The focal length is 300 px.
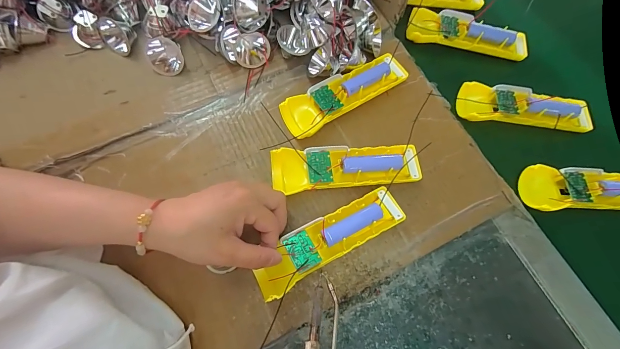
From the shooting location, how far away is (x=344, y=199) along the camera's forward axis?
1.081 feet

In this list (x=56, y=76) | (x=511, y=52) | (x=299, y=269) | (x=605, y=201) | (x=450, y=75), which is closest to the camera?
(x=299, y=269)

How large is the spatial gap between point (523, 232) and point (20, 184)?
0.459 metres

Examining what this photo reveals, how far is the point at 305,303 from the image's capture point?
11.64 inches

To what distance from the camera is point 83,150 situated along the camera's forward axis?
0.320 m

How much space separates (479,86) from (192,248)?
0.359m

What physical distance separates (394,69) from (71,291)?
377 mm

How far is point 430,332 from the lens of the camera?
0.288m

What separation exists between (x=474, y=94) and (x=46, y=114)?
489mm

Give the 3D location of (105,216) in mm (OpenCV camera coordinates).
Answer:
(-155, 32, 226)

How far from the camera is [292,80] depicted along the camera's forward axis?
1.222ft

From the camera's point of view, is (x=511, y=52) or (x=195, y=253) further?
(x=511, y=52)

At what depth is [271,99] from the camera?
0.365 m

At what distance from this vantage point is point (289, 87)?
0.370 metres

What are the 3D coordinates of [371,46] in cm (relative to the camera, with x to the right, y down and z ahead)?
(7.6, -15.8, 36.6)

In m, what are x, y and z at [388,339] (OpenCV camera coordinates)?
(0.076, 0.160, 0.288)

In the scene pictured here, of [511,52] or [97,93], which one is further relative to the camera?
[511,52]

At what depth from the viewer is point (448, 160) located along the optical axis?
0.337m

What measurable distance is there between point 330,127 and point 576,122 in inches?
11.20

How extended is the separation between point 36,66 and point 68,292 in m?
0.280

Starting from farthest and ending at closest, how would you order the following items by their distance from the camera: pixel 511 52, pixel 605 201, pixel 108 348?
pixel 511 52
pixel 605 201
pixel 108 348

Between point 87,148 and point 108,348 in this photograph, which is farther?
point 87,148

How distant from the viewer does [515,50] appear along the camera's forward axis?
0.379 m
